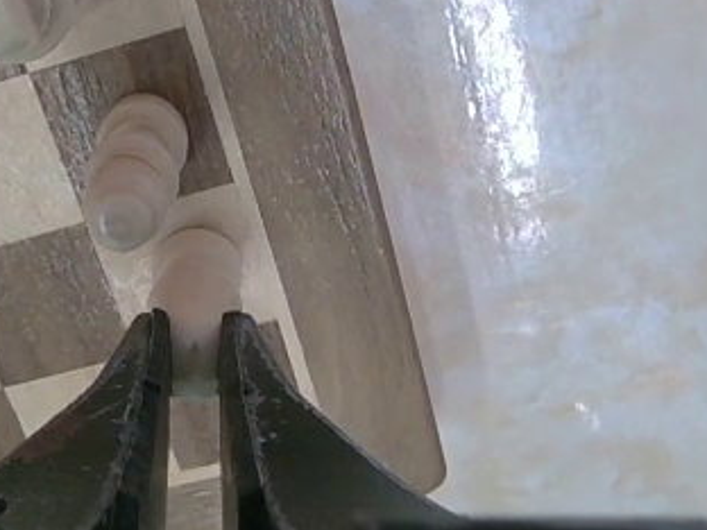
point (x=409, y=474) farther than point (x=266, y=60) by	1.7 in.
distance point (x=522, y=411) to point (x=409, y=474)	1.6 in.
point (x=538, y=112) depth estimate	7.6 in.
range to point (x=522, y=411)	8.9 in.
point-to-point distance point (x=445, y=44)–point (x=538, y=112)	1.0 in.
point (x=445, y=44) depth	7.3 in.
